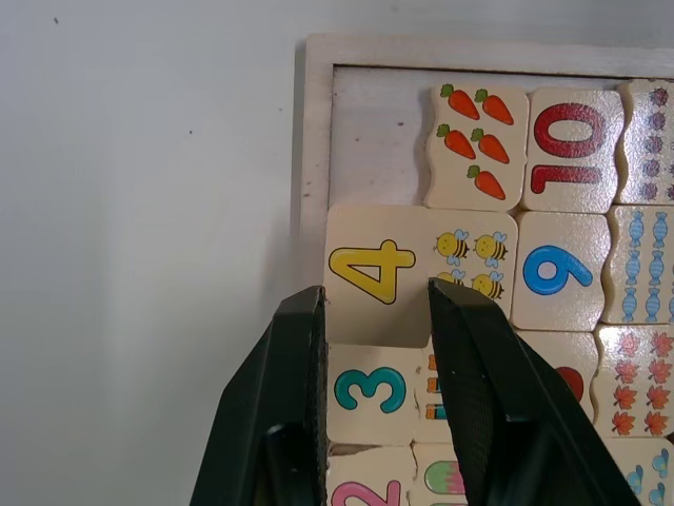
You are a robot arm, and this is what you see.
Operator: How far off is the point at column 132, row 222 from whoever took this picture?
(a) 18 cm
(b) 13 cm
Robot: b
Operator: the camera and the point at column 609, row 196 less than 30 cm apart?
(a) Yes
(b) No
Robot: a
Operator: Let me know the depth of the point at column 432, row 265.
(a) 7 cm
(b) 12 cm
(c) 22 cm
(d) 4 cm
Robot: b
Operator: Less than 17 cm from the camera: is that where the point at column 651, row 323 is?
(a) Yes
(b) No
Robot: a
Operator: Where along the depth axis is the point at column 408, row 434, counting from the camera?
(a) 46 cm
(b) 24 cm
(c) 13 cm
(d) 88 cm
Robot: c
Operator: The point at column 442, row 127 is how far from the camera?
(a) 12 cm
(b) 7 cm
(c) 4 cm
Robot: a
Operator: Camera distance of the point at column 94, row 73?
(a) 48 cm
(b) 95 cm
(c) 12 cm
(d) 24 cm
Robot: c
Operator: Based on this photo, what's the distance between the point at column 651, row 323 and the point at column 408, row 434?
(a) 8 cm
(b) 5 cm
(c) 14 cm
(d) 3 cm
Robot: a
